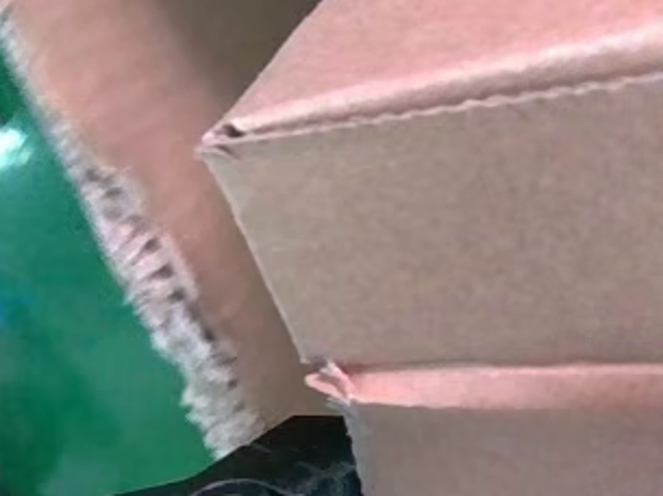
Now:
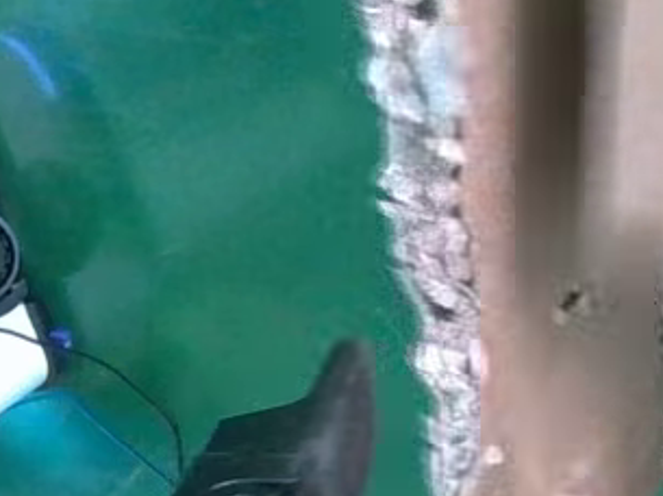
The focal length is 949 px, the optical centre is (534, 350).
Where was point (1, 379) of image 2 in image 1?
out of view
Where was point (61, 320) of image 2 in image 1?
out of view
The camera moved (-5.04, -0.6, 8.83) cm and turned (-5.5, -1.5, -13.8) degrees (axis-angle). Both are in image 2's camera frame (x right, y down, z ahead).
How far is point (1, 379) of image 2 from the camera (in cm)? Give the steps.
Same point in image 1: out of view, so can't triangulate
Depth by eye ≈ 143.5 cm
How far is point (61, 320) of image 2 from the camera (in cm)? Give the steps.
Same point in image 1: out of view, so can't triangulate
Depth by eye ≈ 137.2 cm
